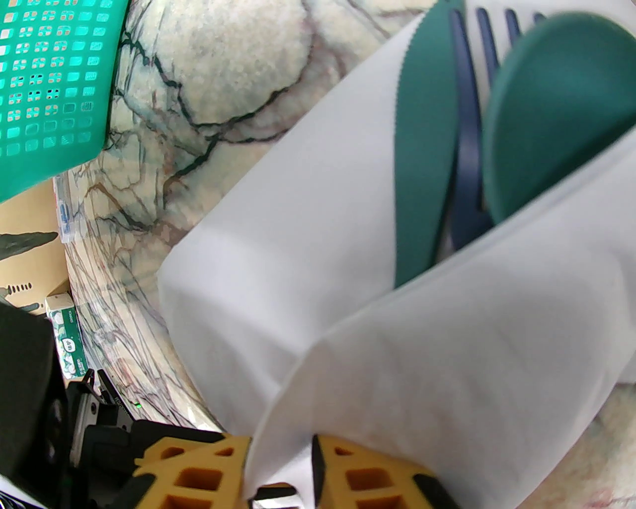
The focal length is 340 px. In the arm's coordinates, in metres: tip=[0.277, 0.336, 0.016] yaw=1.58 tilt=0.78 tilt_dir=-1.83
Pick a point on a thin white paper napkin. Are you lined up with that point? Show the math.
Thin white paper napkin: pixel (396, 348)
Spot straight below the gripper: (294, 423)
Error right in the image ≈ 0.024 m
Error up in the image ≈ 0.034 m
Image right, in the arm's axes = (cos(yaw), sin(yaw)) = (cos(1.58), sin(1.58)) = (-0.009, 1.000)
Image up, in the arm's axes = (-sin(yaw), cos(yaw)) = (-1.000, -0.009)
Move = error right · image right + error up · image up = 0.024 · (-0.009, 1.000) + 0.034 · (-1.000, -0.009) = (-0.034, 0.024) m
New position = tip + move = (0.277, 0.336) + (-0.034, 0.024) = (0.243, 0.360) m
Distance to move = √((-0.034)² + 0.024²) = 0.042 m
Lined up (within 0.02 m)? 0.042 ≥ 0.02, so no
